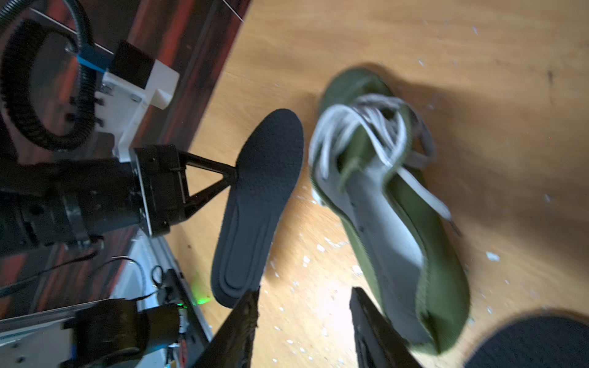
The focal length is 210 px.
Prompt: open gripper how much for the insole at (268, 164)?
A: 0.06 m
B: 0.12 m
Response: A

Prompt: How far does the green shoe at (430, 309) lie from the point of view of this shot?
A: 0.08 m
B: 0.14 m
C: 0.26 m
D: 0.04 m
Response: B

